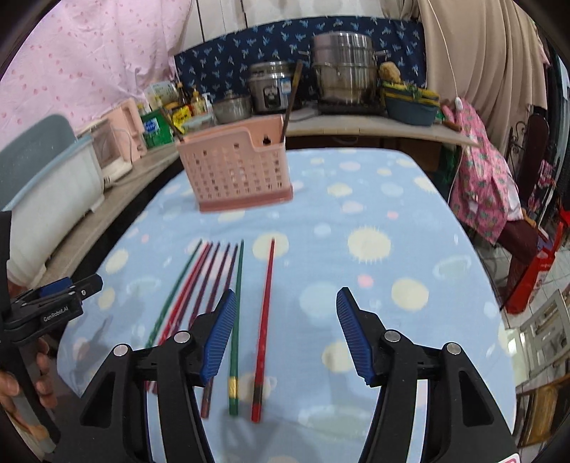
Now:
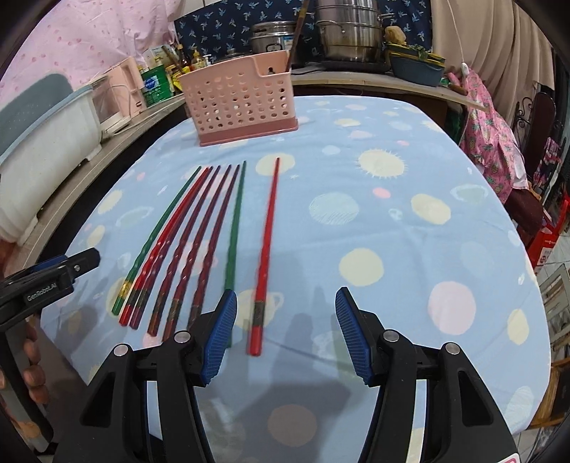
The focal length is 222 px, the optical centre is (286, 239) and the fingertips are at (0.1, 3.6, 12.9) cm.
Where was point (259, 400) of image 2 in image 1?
[260, 452]
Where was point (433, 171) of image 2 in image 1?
[418, 248]
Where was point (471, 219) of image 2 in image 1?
[449, 298]
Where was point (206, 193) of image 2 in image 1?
[209, 274]
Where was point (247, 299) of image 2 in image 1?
[248, 380]
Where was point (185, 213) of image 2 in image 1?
[190, 294]
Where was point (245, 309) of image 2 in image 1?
[247, 388]
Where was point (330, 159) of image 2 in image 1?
[321, 242]
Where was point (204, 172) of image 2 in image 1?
[205, 248]
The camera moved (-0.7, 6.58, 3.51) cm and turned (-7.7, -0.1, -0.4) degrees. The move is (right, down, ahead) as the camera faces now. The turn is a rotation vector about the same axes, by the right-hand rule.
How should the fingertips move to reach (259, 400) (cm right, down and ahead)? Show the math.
Same point in image 1: (260, 452)
Lens distortion: too large to triangulate
Depth ≈ 11.3 cm
Right of the camera ≈ -1.7 cm
Down from the camera ≈ 10.3 cm
From the fingertips = (right, down, depth) - fingertips = (-1.7, 10.3, 11.3) - (0.1, 3.6, 12.9) = (-1.8, 6.7, -1.6) cm
Between the fingers? no
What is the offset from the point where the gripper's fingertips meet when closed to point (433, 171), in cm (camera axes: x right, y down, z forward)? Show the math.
Same point in image 1: (418, 248)
Lens distortion: too large to triangulate
Depth ≈ 23.2 cm
Right of the camera ≈ 19.2 cm
Down from the camera ≈ -8.8 cm
From the fingertips = (right, down, depth) - fingertips = (19.2, -8.8, 23.2) - (0.1, 3.6, 12.9) = (19.1, -12.4, 10.3) cm
Between the fingers? no
